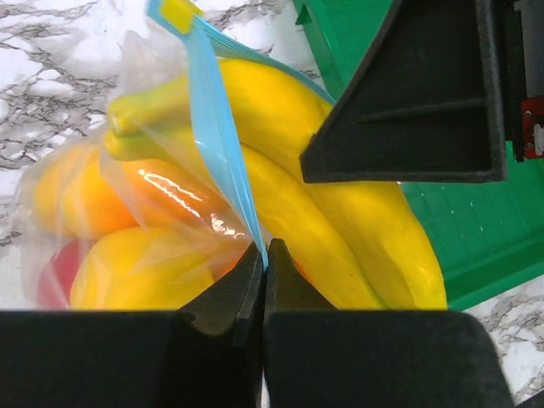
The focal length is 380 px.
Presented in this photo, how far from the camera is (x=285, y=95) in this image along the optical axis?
0.520 feet

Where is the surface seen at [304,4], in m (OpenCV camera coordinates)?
(0.031, -0.196, 0.362)

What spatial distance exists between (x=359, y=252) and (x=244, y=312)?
0.103 m

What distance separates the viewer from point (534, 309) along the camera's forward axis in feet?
1.242

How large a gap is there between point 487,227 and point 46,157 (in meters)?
0.426

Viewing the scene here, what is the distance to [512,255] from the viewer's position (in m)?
0.373

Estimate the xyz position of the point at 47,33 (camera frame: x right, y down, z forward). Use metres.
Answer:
(-0.209, -0.159, 0.352)

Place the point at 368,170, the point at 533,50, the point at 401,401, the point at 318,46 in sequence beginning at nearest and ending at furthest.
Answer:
the point at 401,401, the point at 533,50, the point at 368,170, the point at 318,46

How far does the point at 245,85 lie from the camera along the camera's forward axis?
0.155 m

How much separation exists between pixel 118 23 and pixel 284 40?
16.5 centimetres

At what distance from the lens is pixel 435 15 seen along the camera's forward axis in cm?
11.3

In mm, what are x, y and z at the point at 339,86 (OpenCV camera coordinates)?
(64, -111, 351)

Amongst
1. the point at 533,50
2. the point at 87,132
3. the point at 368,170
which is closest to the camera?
the point at 533,50

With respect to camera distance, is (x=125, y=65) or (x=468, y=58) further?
(x=125, y=65)

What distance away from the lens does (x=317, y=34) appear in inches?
14.52

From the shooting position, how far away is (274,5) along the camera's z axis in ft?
1.309

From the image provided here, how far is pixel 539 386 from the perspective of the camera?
1.190 ft

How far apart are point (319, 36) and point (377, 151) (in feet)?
0.781

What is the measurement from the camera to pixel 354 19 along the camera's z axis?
1.342 feet

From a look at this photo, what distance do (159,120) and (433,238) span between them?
1.018ft

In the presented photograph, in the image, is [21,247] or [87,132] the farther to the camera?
[87,132]

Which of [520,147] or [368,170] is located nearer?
[520,147]

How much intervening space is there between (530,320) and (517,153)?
1.134 feet
